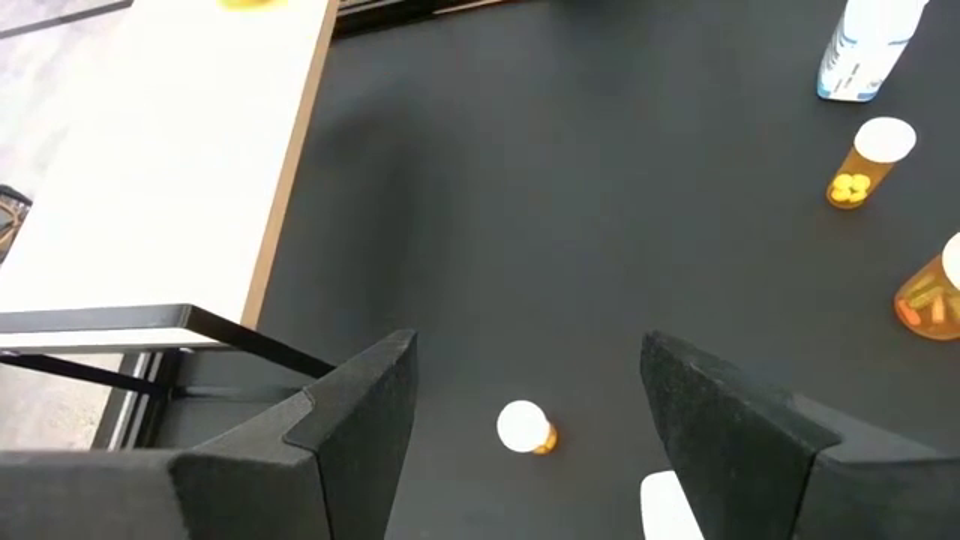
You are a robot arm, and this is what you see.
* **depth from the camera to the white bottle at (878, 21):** 30 centimeters
